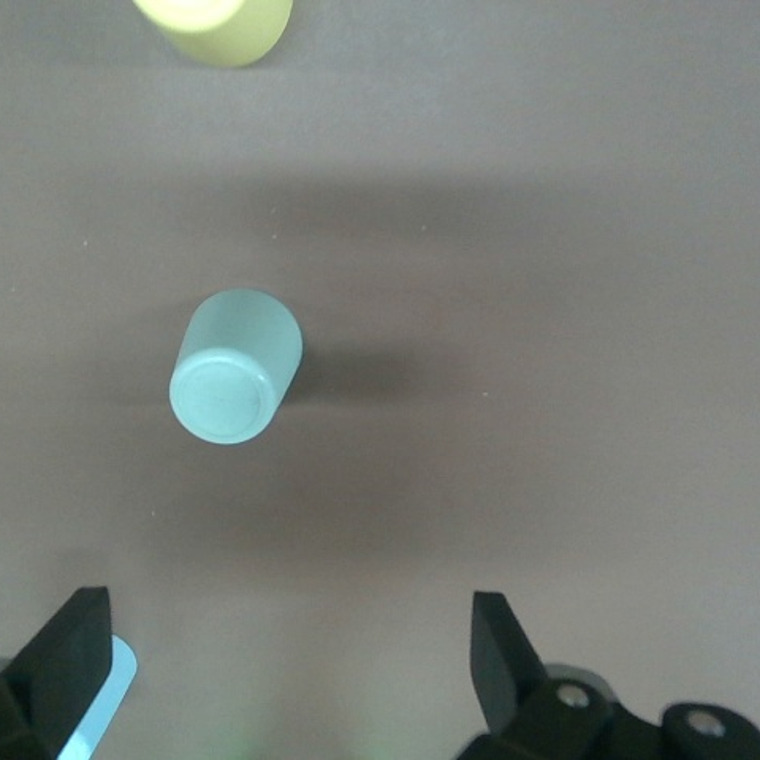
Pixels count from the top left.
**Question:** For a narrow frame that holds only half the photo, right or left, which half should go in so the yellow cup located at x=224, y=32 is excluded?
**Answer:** right

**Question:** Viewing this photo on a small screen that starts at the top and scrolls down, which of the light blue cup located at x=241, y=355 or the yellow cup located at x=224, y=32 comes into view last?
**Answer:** the light blue cup

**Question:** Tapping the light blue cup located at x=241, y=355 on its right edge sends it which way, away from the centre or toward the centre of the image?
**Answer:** away from the centre

